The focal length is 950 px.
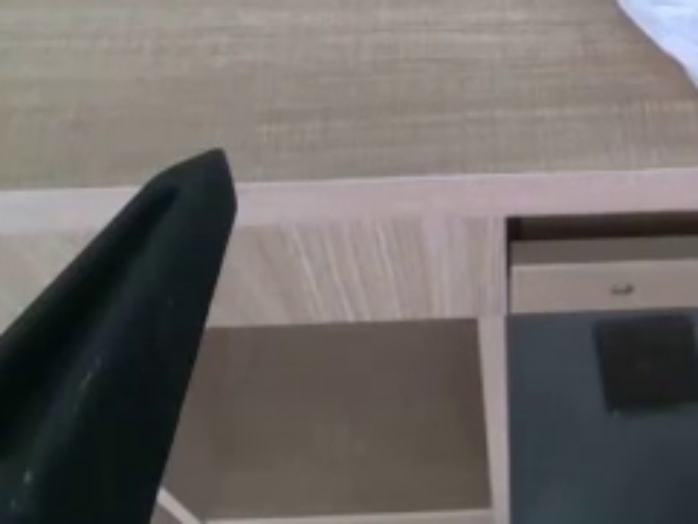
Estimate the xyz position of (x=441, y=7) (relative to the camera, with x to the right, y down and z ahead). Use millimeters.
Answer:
(40, -105, 391)

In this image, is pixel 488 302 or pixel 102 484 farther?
pixel 488 302

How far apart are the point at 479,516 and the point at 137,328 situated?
32.68 inches

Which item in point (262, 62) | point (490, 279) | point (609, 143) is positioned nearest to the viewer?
point (609, 143)

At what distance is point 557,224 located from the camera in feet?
1.41

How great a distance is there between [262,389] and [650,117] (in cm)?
65.4

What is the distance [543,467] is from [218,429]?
1.086ft

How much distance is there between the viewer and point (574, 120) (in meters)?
0.35

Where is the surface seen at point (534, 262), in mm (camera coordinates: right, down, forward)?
(87, 1, 431)

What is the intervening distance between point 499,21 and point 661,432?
719mm

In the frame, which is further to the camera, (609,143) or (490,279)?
(490,279)

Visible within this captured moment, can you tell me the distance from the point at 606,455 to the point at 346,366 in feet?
0.96

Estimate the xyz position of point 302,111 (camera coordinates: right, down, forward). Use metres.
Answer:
(-0.015, -0.057, 0.370)

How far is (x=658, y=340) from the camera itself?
1030mm

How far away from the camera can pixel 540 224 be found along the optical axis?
430 millimetres

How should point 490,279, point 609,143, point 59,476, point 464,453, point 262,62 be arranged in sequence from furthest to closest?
point 464,453 → point 490,279 → point 262,62 → point 609,143 → point 59,476

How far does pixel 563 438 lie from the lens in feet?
3.28

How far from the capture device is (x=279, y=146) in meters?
0.36

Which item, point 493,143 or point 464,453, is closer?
point 493,143

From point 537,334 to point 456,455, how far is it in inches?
9.10

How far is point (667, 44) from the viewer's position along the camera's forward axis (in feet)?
1.11

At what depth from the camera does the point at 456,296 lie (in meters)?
0.46

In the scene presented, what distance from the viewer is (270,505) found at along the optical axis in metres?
0.89
